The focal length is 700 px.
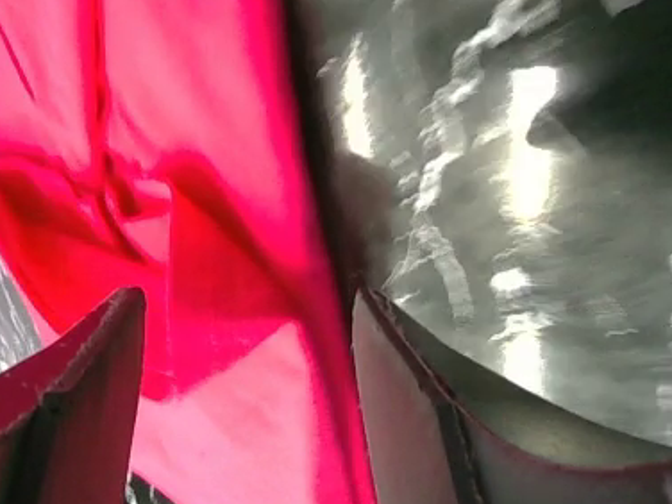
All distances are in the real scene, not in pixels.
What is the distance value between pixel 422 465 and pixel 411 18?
0.105 meters

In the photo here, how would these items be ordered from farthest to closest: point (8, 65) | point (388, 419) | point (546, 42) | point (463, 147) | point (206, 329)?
point (8, 65) → point (206, 329) → point (463, 147) → point (546, 42) → point (388, 419)

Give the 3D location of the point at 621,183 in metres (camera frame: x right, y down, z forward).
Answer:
(0.059, -0.015, 0.152)

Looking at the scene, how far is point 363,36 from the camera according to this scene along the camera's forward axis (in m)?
0.168

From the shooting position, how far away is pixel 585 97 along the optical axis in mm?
145

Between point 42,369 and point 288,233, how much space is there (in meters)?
0.119

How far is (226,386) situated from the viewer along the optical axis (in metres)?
0.265

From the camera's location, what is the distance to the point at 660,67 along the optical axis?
13.4 centimetres

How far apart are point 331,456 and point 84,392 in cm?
17.3

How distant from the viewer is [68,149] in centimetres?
25.0

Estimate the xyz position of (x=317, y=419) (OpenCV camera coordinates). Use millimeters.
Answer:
(-7, 56, 239)

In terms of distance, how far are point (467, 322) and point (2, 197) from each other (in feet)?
0.750

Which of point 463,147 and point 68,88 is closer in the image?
point 463,147

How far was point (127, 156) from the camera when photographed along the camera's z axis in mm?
239

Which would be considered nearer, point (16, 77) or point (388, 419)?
point (388, 419)

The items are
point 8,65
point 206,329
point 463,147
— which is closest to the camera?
point 463,147

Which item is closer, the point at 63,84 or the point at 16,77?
the point at 63,84

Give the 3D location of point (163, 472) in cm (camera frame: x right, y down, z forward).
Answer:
(-9.1, 11.5, 36.6)

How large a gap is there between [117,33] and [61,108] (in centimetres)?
4.6

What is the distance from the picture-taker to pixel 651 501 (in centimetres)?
4.6

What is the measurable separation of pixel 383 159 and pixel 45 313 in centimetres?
25.2

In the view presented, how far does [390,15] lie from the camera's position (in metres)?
0.160

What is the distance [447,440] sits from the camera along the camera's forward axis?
7.8 cm
